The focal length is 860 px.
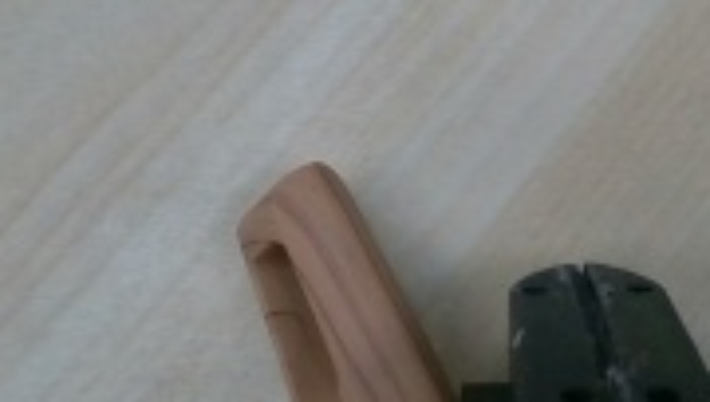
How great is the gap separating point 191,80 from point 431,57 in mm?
32

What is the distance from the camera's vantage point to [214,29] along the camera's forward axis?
120 millimetres

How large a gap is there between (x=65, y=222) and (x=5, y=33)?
0.026 m

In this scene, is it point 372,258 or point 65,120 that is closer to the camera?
point 372,258

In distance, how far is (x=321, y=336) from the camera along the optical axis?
0.098 meters

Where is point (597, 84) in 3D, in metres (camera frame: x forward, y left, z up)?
(0.112, -0.032, 0.016)

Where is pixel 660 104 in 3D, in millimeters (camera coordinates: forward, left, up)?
(111, -41, 13)

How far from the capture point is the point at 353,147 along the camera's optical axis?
11.6 cm

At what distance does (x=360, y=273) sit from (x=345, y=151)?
1.16 inches

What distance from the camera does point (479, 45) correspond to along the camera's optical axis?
115 millimetres

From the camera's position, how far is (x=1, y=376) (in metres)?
0.119

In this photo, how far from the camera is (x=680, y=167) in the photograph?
0.110 metres

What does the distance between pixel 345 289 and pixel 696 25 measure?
0.061 m

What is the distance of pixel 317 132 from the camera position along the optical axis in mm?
117

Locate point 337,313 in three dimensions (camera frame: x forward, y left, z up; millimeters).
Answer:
(89, 2, -12)

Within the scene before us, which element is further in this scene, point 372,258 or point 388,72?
point 388,72

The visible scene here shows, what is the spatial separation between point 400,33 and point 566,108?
2.4cm

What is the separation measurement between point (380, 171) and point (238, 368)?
0.032m

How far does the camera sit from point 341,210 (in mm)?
103

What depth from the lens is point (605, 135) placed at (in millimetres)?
111
